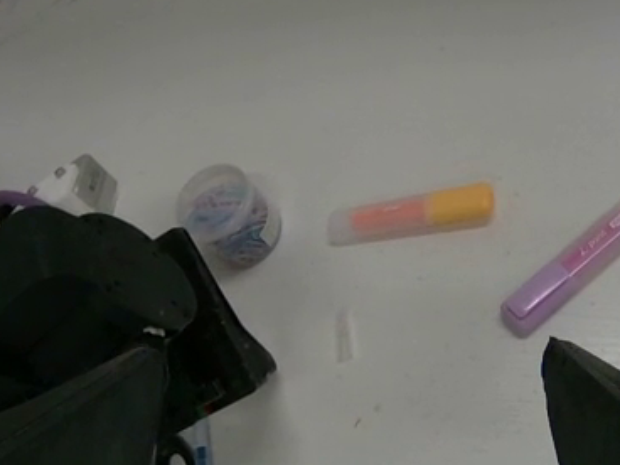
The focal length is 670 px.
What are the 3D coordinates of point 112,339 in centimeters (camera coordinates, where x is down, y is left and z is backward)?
(3.9, 7.1, -24.4)

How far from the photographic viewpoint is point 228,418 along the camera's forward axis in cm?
44.5

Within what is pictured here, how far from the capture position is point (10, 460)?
9.0 centimetres

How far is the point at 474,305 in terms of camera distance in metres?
0.412

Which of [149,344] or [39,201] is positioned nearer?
[149,344]

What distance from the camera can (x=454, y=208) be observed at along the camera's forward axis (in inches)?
17.15

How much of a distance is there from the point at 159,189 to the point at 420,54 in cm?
24.5

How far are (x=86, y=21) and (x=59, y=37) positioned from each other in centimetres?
3.6

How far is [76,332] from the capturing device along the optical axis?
24.0cm

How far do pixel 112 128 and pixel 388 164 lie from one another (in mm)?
291

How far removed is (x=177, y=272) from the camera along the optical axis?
0.888 feet

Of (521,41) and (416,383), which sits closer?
(416,383)

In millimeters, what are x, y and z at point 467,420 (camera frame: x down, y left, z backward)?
(110, -93, -379)

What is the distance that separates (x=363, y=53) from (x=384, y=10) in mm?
49

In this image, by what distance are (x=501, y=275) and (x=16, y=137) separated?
0.523 metres

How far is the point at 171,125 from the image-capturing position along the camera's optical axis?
61.9 cm

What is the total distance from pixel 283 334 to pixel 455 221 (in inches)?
5.53

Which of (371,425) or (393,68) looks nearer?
(371,425)

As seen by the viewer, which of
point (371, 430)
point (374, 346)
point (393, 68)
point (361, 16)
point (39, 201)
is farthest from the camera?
point (361, 16)

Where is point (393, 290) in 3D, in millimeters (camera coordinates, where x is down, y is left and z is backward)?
(39, -56, -442)

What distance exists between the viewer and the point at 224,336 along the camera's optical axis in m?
0.354

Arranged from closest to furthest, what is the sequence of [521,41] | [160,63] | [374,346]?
1. [374,346]
2. [521,41]
3. [160,63]

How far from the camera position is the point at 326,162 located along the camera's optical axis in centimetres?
52.3
